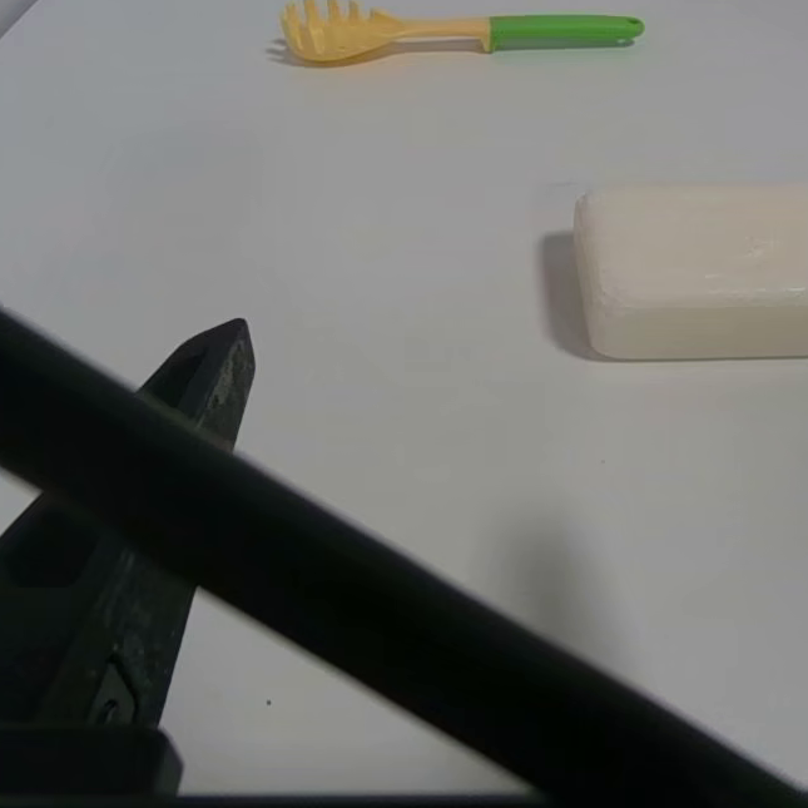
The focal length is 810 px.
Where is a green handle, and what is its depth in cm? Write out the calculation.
Pixel: (515, 29)
Opposite edges: (491, 33), (643, 27)
Apparent span = √((643 − 491)² + (33 − 27)²) = 152 px
Real span ≈ 7.4 cm
Depth = focal length × real span / apparent span = 810 × 7.4 / 152 = 39.4 cm
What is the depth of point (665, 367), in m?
0.241
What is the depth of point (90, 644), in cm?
6.9
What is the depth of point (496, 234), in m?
0.288
